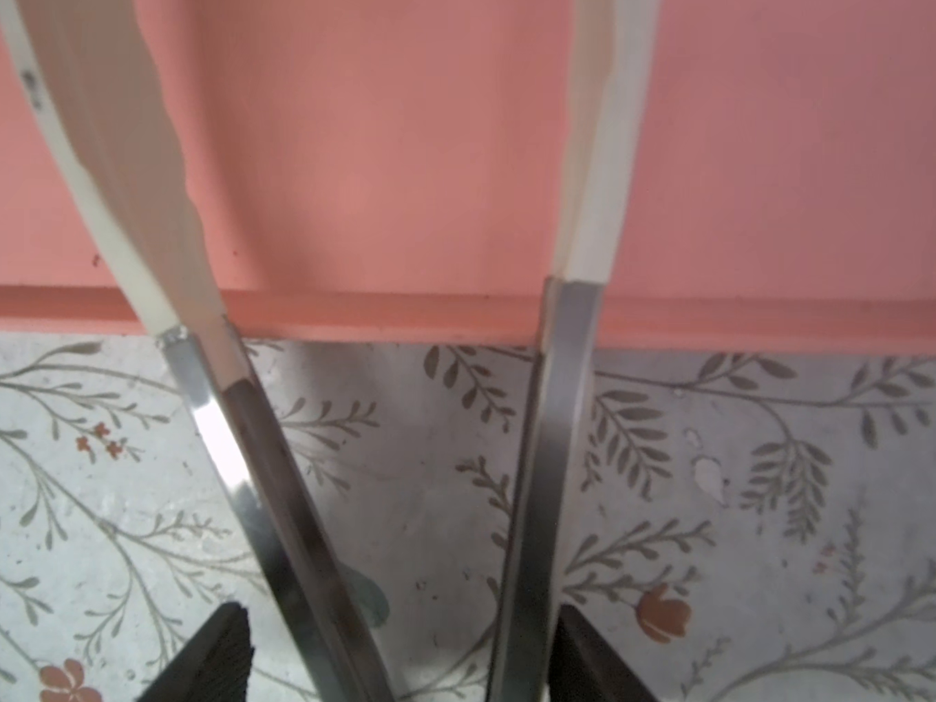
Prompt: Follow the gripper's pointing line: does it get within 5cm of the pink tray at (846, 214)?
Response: No

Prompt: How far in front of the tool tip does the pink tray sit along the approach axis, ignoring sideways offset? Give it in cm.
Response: 3.4

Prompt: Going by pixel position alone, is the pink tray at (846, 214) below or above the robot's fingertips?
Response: Above

